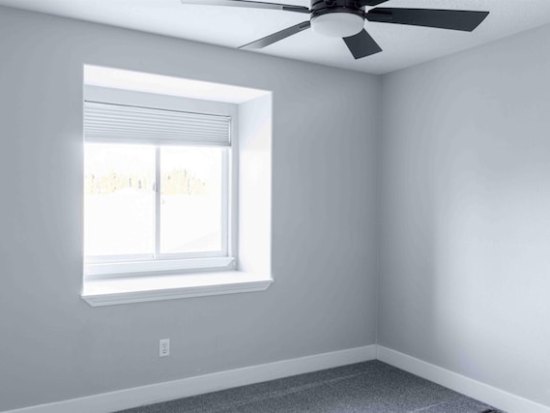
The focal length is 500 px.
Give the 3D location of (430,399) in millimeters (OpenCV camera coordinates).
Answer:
(1028, 1277, 3259)

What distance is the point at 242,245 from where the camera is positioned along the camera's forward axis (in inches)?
157

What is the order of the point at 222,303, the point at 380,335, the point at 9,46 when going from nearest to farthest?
the point at 9,46 < the point at 222,303 < the point at 380,335

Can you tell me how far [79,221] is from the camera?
294 cm

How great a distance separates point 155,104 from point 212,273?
1.34 m

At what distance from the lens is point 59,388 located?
289cm

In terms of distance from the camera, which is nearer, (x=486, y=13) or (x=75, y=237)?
(x=486, y=13)

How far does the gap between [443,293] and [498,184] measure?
888 millimetres

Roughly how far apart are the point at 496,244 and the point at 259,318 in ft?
5.53

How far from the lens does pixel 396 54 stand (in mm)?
3479

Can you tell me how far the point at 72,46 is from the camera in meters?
2.91

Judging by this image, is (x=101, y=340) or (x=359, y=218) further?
(x=359, y=218)

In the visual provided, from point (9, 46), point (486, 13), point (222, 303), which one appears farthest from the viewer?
point (222, 303)

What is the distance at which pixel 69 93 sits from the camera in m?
2.91

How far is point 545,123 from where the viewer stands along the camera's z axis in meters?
2.88

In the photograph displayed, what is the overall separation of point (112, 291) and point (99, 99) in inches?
52.3

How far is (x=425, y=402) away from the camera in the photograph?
3215mm

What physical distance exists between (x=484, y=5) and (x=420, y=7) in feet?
1.08

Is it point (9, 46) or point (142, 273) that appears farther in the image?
point (142, 273)

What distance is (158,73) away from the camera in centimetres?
316

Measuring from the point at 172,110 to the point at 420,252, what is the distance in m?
2.15

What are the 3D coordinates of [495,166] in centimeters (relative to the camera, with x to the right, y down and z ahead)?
(142, -26, 317)

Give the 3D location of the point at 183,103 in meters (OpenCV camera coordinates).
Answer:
(-0.70, -0.78, 3.77)
